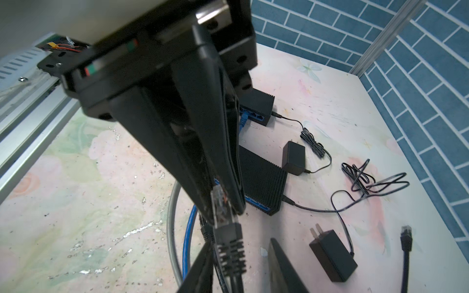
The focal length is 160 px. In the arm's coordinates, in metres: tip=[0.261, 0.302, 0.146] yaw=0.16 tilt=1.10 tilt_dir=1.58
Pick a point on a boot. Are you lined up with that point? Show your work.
Boot: pixel (229, 254)
Going straight down, the gripper lands at: (205, 262)
Error right in the picture ≈ -0.008 m (as if seen from straight overhead; perspective puts the point's pixel right of the landing spot)
Error up in the picture ≈ -0.005 m (as if seen from straight overhead; perspective puts the point's pixel above the landing spot)
Picture right, in the arm's axes = (cos(yaw), sin(yaw)) = (cos(0.16), sin(0.16)) = (0.987, 0.159)
Picture up, in the arm's axes = (-sin(yaw), cos(yaw)) = (-0.159, 0.987)
Move = error right × picture right + error up × picture up = -0.008 × (0.987, 0.159) + (-0.005) × (-0.159, 0.987) = (-0.007, -0.006) m
Target = tip + move = (0.261, 0.302) + (-0.007, -0.006) = (0.254, 0.296) m
Length of the move = √((-0.007)² + (-0.006)²) = 0.009 m
Lined up (within 0.02 m)? 0.009 < 0.02, so yes
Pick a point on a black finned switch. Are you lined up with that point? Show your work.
Black finned switch: pixel (264, 180)
Going straight down, the gripper lands at: (205, 262)
Error right in the picture ≈ 0.072 m
Error up in the picture ≈ 0.098 m
Picture right, in the arm's axes = (cos(yaw), sin(yaw)) = (cos(0.16), sin(0.16)) = (0.987, 0.159)
Picture up, in the arm's axes = (-sin(yaw), cos(yaw)) = (-0.159, 0.987)
Move = error right × picture right + error up × picture up = 0.072 × (0.987, 0.159) + 0.098 × (-0.159, 0.987) = (0.055, 0.108) m
Target = tip + move = (0.261, 0.302) + (0.055, 0.108) = (0.316, 0.410) m
Length of the move = √(0.055² + 0.108²) = 0.121 m
Lined up (within 0.02 m)? 0.121 ≥ 0.02, so no
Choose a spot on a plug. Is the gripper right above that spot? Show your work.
Plug: pixel (219, 205)
Going straight down, the gripper lands at: (205, 262)
Error right in the picture ≈ -0.013 m (as if seen from straight overhead; perspective puts the point's pixel right of the landing spot)
Error up in the picture ≈ 0.018 m
Picture right, in the arm's axes = (cos(yaw), sin(yaw)) = (cos(0.16), sin(0.16)) = (0.987, 0.159)
Picture up, in the arm's axes = (-sin(yaw), cos(yaw)) = (-0.159, 0.987)
Move = error right × picture right + error up × picture up = -0.013 × (0.987, 0.159) + 0.018 × (-0.159, 0.987) = (-0.016, 0.016) m
Target = tip + move = (0.261, 0.302) + (-0.016, 0.016) = (0.245, 0.318) m
Length of the move = √((-0.016)² + 0.016²) = 0.023 m
Lined up (within 0.02 m)? 0.023 ≥ 0.02, so no
